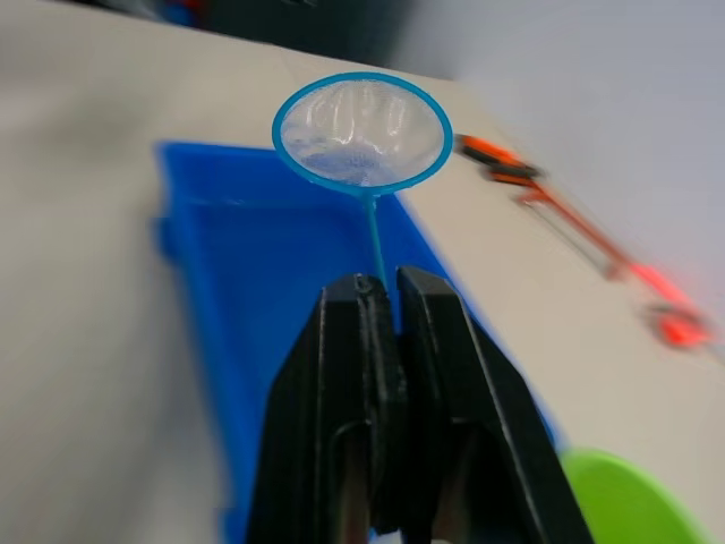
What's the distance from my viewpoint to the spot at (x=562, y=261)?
About 62.3 centimeters.
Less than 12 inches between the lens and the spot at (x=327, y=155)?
yes
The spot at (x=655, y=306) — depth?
I'd estimate 63.9 centimeters.
